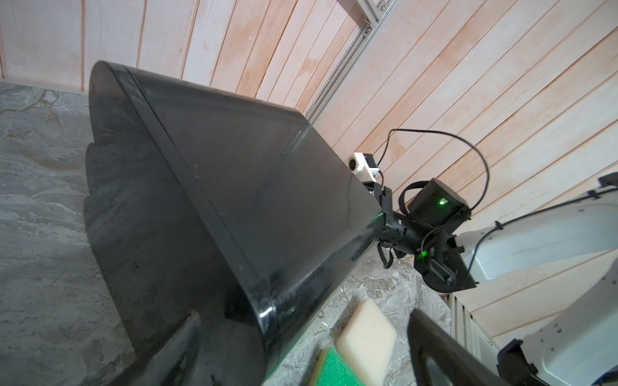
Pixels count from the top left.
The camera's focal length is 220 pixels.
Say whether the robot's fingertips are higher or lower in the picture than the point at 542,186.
lower
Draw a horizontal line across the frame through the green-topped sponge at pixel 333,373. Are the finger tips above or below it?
above
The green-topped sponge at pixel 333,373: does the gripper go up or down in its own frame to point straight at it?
down
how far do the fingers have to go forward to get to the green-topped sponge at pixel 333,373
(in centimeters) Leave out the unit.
8.3
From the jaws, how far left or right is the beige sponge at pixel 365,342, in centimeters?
right: 9.1
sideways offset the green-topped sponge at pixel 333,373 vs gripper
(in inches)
right: 1.5
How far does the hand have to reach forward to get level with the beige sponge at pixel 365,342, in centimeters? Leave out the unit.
13.0
